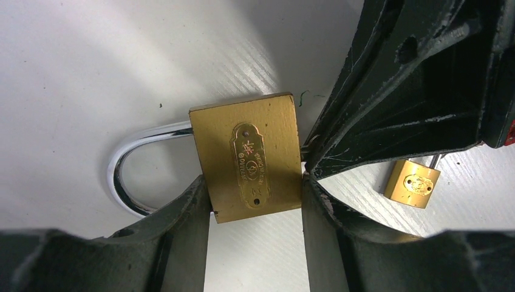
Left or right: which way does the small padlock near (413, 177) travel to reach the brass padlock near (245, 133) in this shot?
left
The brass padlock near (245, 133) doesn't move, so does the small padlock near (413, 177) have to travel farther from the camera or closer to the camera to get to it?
closer
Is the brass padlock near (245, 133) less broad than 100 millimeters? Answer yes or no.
Yes
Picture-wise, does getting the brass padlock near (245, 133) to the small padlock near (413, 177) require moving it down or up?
down
